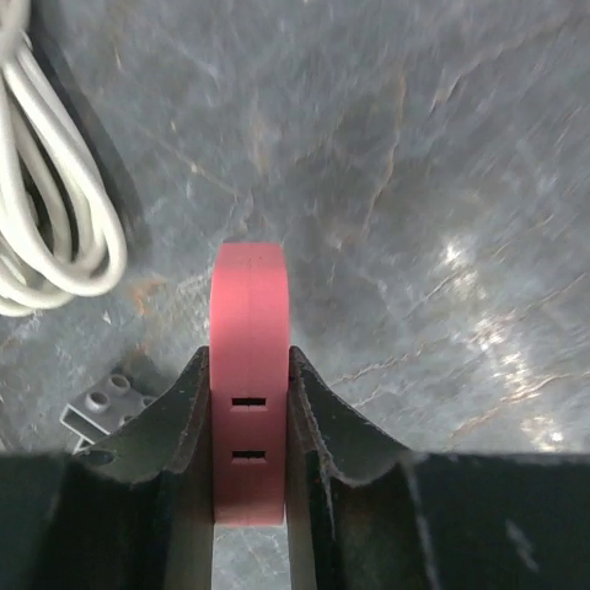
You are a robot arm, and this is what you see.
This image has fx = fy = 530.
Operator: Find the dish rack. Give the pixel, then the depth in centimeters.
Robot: I can't spot any dish rack.
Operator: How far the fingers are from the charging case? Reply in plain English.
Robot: No charging case in view, so I can't say.
